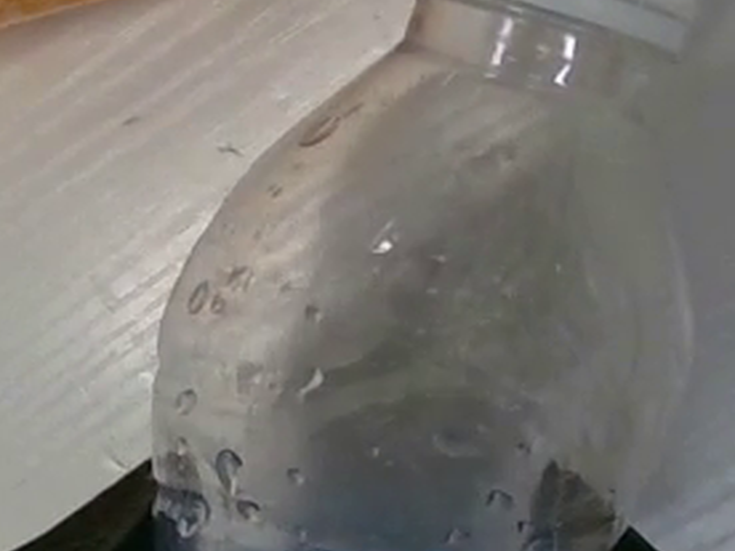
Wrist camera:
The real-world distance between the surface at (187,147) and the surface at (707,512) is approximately 100 millimeters.
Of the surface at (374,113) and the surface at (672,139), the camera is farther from the surface at (672,139).
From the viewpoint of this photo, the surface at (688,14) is 110 millimeters away.
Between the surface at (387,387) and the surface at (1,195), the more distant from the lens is the surface at (1,195).
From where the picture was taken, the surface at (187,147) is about 167 millimeters away.
